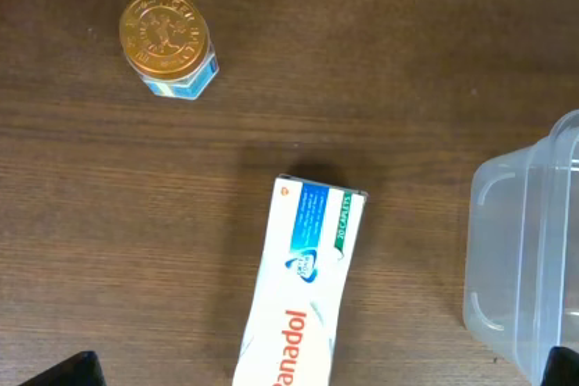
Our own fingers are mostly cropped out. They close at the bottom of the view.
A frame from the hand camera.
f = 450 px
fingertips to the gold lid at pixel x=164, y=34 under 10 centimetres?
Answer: no
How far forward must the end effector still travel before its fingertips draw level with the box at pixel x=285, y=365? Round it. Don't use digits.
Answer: eleven centimetres
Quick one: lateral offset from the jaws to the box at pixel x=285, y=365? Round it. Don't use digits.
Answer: left: two centimetres
